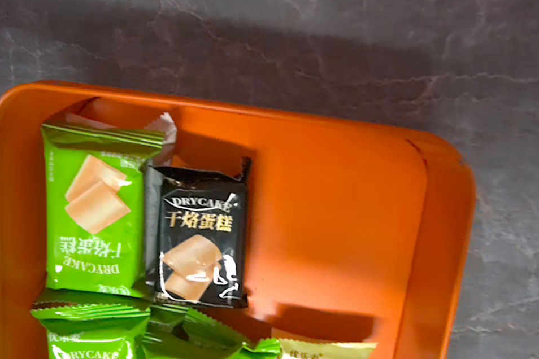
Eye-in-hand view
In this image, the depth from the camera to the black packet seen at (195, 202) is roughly 0.18 metres.
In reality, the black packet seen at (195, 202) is 0.05 metres wide.
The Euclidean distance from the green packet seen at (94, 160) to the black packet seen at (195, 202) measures 0.05 metres.
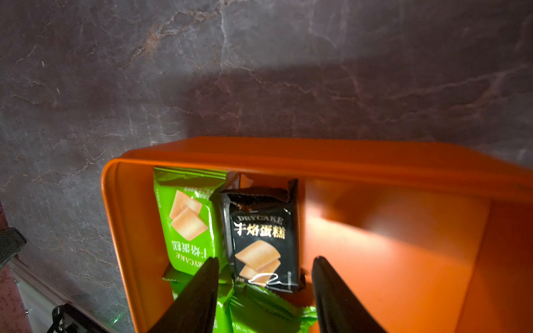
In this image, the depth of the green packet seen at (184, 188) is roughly 0.12 metres.
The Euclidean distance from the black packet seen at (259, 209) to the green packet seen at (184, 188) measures 0.05 metres.
